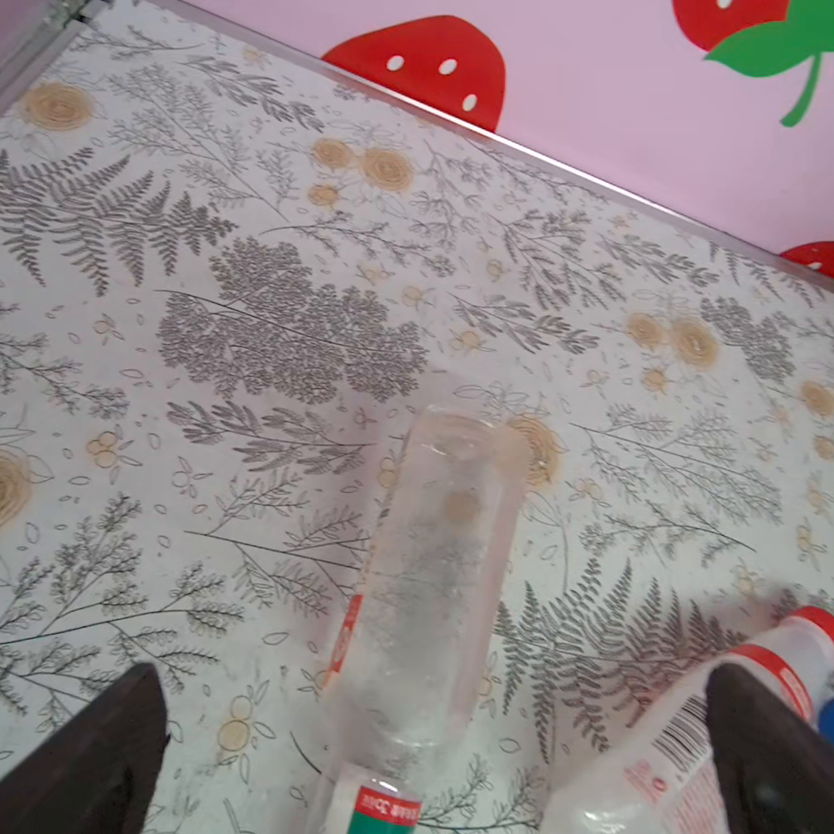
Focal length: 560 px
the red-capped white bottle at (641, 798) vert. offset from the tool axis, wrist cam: down 0.15 meters
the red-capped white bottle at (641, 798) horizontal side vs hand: right
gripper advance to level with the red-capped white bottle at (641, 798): 0.06 meters
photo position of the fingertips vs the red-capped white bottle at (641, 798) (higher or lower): higher
